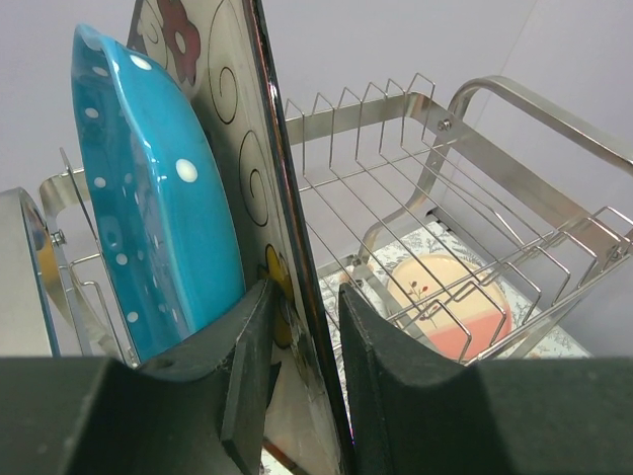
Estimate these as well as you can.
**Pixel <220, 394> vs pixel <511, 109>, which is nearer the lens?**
Pixel <220, 394> is the nearer one.

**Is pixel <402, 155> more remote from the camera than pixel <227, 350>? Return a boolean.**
true

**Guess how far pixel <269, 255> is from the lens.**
Depth: 13.6 cm.

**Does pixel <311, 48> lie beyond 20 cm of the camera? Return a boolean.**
true

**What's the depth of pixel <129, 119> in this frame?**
11.8 cm, roughly.

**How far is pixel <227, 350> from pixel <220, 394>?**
About 1.7 cm apart.

